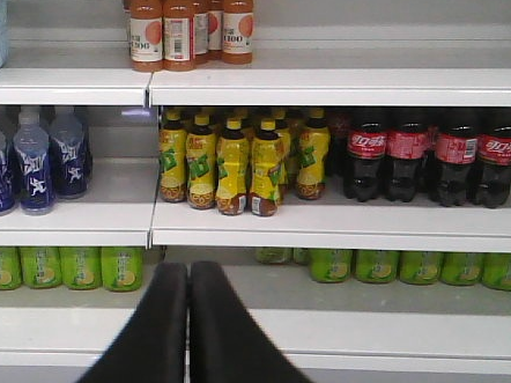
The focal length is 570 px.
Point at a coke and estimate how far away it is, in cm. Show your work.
Location: (368, 132)
Edge pixels: (347, 151), (382, 156)
Apparent span = sqrt((382 - 347)^2 + (156 - 151)^2) = 35 px
Real span ≈ 7.4 cm
Depth = focal length * real span / apparent span = 570 * 7.4 / 35 = 120.5 cm
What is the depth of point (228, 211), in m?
1.194
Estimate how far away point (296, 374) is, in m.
0.075
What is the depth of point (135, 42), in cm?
111.6
